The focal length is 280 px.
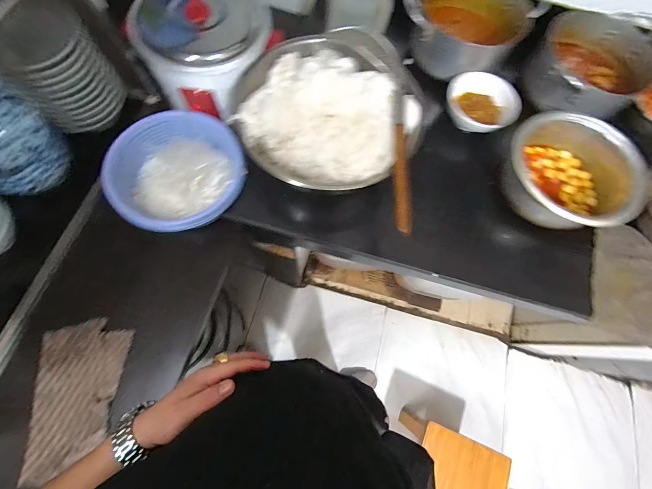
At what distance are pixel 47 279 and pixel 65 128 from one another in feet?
1.164

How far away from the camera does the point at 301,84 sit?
1.935 ft

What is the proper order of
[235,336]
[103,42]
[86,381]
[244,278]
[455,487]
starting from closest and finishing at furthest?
[86,381] → [103,42] → [455,487] → [235,336] → [244,278]

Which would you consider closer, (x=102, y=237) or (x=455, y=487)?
(x=102, y=237)

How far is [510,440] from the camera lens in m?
1.282

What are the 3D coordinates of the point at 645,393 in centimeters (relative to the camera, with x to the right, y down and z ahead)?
(147.2, 68.6, 130.8)

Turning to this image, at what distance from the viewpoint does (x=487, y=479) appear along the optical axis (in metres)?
0.918

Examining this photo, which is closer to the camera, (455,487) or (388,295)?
(455,487)

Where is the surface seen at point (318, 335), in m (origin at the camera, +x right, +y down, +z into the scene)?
(-0.034, 0.419, 1.302)

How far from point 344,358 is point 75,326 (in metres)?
0.989

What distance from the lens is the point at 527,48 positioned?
2.590ft

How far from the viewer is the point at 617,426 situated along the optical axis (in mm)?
1287

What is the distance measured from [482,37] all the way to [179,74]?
33.60 inches

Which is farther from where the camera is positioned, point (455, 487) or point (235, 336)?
point (235, 336)

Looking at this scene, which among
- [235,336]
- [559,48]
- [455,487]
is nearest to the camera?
[559,48]

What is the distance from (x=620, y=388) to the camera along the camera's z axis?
132.3cm

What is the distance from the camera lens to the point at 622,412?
4.266 ft

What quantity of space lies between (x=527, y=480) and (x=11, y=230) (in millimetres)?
2038

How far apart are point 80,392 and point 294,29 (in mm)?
1154

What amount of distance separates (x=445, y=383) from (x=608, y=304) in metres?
0.824

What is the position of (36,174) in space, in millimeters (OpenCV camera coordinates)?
(-674, -163, 660)

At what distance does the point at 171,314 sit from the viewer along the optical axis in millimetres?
680

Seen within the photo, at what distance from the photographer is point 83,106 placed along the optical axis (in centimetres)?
68.8
